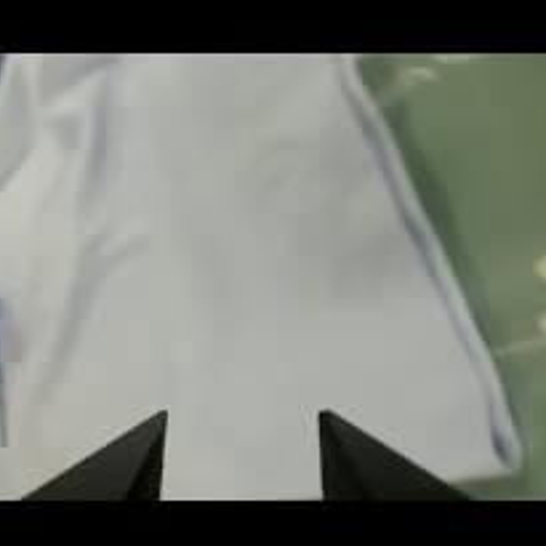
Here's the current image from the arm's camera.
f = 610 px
<question>From where this photo was taken, how far away is the spot at pixel (19, 219)? Answer in a sentence.</question>
<answer>In camera coordinates, the spot at pixel (19, 219) has a depth of 43.4 centimeters.</answer>
<question>From where the camera is, is the spot at pixel (185, 286) the more distant one compared to the spot at pixel (11, 355)? Return a boolean.</question>
<answer>False</answer>
<question>How far back from the lens is the spot at pixel (19, 195)? Answer in a sentence.</question>
<answer>From the lens, the spot at pixel (19, 195) is about 42.9 centimeters away.</answer>
<question>How far back from the lens is the spot at pixel (67, 195)? Answer in a sentence.</question>
<answer>Along the camera's viewing axis, the spot at pixel (67, 195) is 39.5 centimeters out.</answer>
<question>distance between the spot at pixel (19, 195) and the spot at pixel (11, 355)? Reply in plain English.</question>
<answer>Straight-line distance, the spot at pixel (19, 195) to the spot at pixel (11, 355): 13.3 centimeters.</answer>
